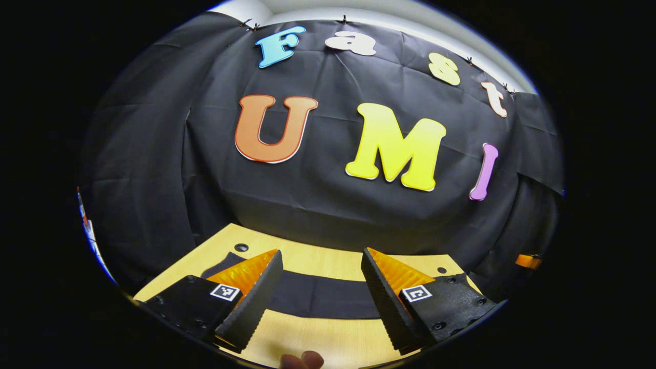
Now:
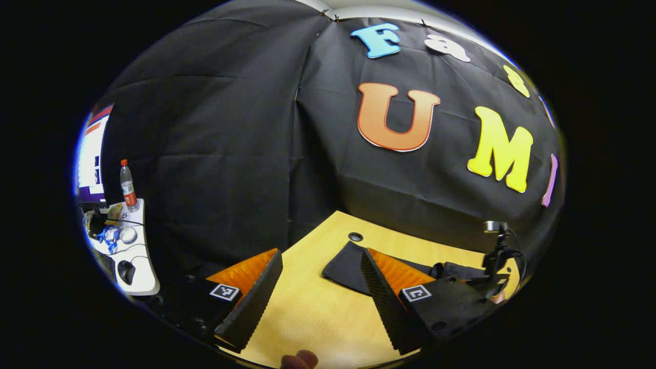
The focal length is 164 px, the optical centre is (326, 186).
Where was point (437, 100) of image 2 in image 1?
[315, 104]
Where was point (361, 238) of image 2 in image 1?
[247, 248]
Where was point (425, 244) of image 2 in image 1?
[318, 251]
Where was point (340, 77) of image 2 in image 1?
[227, 91]
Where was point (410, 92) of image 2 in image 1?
[287, 100]
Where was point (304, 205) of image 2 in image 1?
[204, 220]
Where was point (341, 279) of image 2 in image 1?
hidden
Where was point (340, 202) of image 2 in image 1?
[233, 215]
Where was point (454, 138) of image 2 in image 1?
[331, 142]
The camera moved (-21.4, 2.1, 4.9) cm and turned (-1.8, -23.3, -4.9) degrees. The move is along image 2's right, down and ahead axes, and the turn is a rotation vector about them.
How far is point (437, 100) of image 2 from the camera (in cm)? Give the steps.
In image 1: (315, 104)
Lens distortion: too large to triangulate
Depth ≈ 41.8 cm
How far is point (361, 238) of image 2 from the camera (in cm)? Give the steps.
In image 1: (247, 248)
Lens distortion: too large to triangulate
Depth ≈ 55.5 cm
